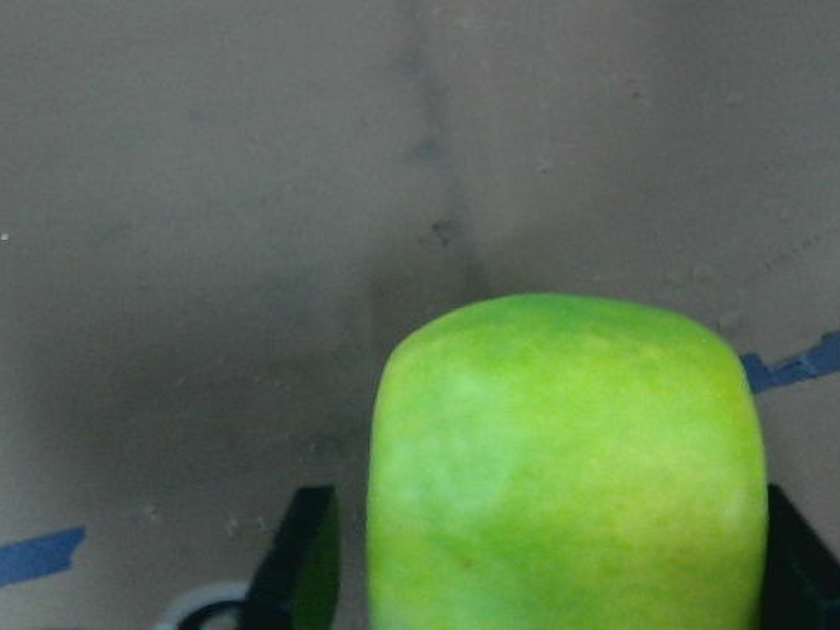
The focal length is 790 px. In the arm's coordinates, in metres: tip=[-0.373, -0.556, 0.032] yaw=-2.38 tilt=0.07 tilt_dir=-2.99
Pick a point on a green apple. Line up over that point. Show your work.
Green apple: at (570, 459)
Where the gripper would land: (543, 506)
Gap right in the picture ≈ -0.001 m
Gap up in the picture ≈ 0.025 m
Picture right, in the arm's axes = (cos(yaw), sin(yaw)) = (cos(-2.38), sin(-2.38)) = (-0.724, -0.690)
Picture up, in the arm's axes = (-sin(yaw), cos(yaw)) = (0.690, -0.724)
Move = gap right × picture right + gap up × picture up = -0.001 × (-0.724, -0.690) + 0.025 × (0.690, -0.724) = (0.018, -0.017) m
Target = tip + move = (-0.373, -0.556) + (0.018, -0.017) = (-0.355, -0.573) m
Distance to move = √(0.018² + (-0.017)²) = 0.025 m
Already lined up (within 0.02 m)? 0.025 ≥ 0.02, so no
